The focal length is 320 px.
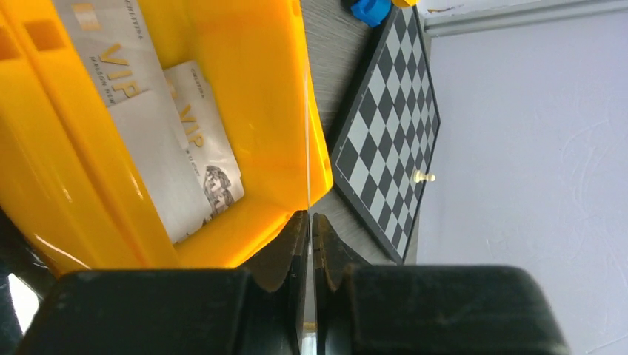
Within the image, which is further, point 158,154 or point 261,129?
point 261,129

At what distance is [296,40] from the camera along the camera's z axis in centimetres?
16.1

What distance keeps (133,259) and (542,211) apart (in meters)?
0.66

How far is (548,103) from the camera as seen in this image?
1.786 ft

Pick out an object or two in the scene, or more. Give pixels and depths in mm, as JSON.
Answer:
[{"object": "bin", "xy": [259, 89], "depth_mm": 185}, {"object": "credit card", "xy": [306, 148], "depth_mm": 188}]

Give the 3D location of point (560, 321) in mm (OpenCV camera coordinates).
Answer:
(449, 260, 575)

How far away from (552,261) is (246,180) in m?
0.60

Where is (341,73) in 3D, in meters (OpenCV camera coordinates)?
(0.029, -0.112, 0.340)

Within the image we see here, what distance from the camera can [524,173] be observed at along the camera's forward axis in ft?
1.89

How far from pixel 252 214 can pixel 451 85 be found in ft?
1.82

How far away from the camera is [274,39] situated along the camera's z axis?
0.16m

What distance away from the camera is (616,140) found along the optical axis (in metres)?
0.50

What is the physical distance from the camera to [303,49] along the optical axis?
0.17 metres

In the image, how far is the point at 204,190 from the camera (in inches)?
8.04

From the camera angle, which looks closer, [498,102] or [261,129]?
[261,129]

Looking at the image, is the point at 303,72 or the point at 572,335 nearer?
the point at 303,72

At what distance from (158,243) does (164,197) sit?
79 millimetres

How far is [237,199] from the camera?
231mm
